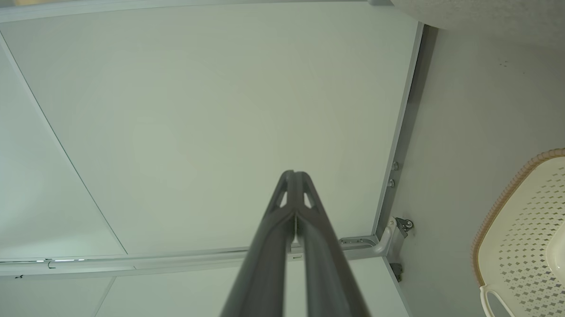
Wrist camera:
(1) What's the camera's distance to the spot at (256, 119)? Reply in plain English.
Solution: 80.4 cm.
(2) Locate the basket and estimate the distance from the camera (centimetres).
Solution: (538, 235), 38.5 cm
